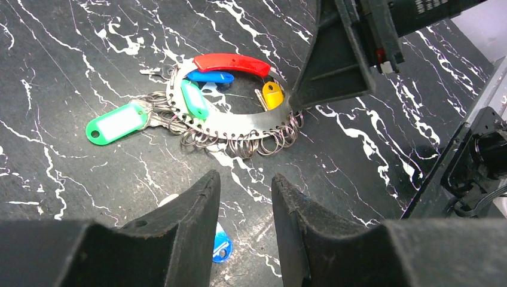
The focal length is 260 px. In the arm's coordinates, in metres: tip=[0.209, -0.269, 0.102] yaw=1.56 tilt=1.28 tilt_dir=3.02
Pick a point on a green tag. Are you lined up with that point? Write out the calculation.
Green tag: pixel (124, 119)
Where the gripper would land if lowered straight down: (212, 201)
Offset right in the picture ≈ -0.081 m
Offset up in the picture ≈ 0.062 m
Picture right, in the arm's axes = (cos(yaw), sin(yaw)) = (cos(1.56), sin(1.56)) = (0.011, 1.000)
Picture up, in the arm's axes = (-sin(yaw), cos(yaw)) = (-1.000, 0.011)
Move = offset right × picture right + offset up × picture up = -0.081 × (0.011, 1.000) + 0.062 × (-1.000, 0.011) = (-0.063, -0.080) m
Target = tip + move = (0.209, -0.269) + (-0.063, -0.080) = (0.146, -0.349) m
Length of the move = √((-0.063)² + (-0.080)²) = 0.102 m
Lined up (within 0.02 m)? 0.102 ≥ 0.02, so no
